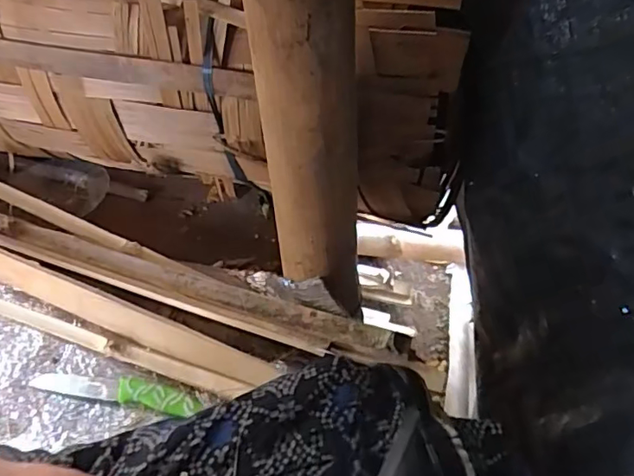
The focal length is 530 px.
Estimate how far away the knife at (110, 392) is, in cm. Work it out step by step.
Edges: (39, 375), (205, 405)
Physical size across the line of sight ≈ 16.0 cm
Apparent size = √((205 − 39)² + (405 − 375)²) = 169 px
Distance from the camera = focal length × physical size ÷ apparent size = 530 × 16.0 ÷ 169 = 50.2 cm
